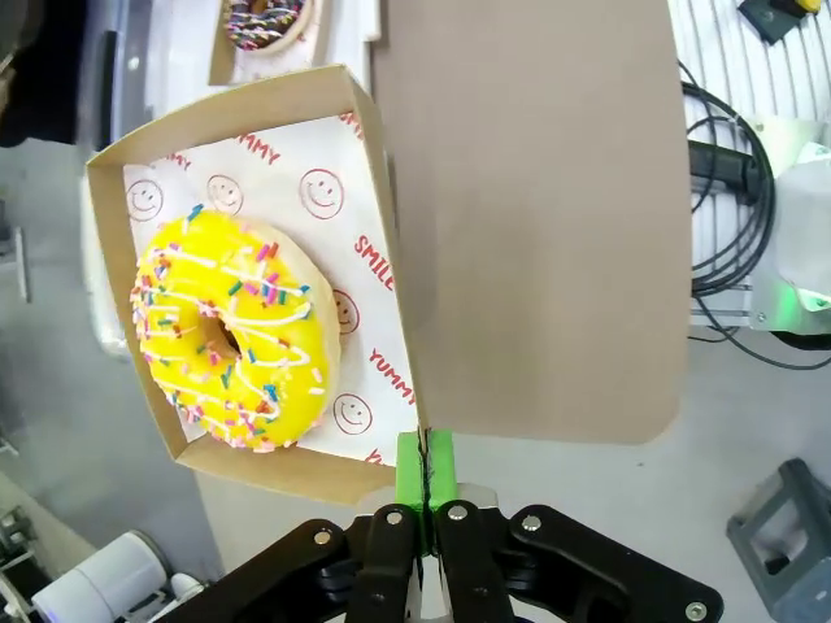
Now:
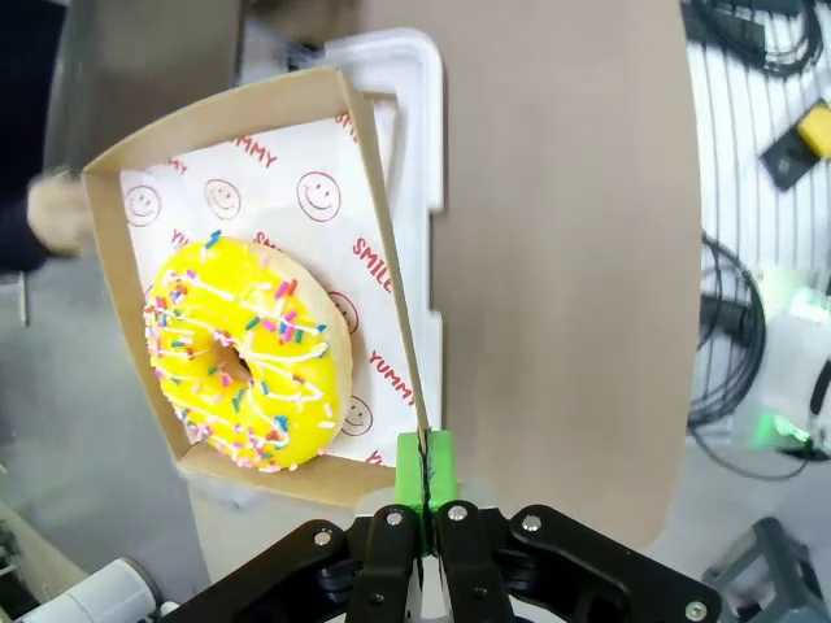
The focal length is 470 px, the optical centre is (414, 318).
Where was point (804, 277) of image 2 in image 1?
[809, 129]
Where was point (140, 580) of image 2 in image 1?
[150, 553]
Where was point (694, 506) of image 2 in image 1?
[714, 445]
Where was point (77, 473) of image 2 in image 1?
[85, 449]
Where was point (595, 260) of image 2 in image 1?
[555, 77]
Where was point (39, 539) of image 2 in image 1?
[54, 523]
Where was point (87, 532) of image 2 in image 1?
[98, 510]
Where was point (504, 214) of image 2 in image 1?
[450, 42]
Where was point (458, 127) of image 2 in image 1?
out of view
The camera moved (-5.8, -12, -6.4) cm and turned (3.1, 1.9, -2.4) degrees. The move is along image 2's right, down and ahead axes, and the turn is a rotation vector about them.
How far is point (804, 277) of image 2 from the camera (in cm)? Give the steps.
Same point in image 1: (809, 129)
Lens distortion: too large to triangulate
Depth by eye ~ 44.7 cm
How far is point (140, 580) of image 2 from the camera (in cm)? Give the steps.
Same point in image 1: (150, 553)
Lens distortion: too large to triangulate
Depth by eye ~ 219.0 cm
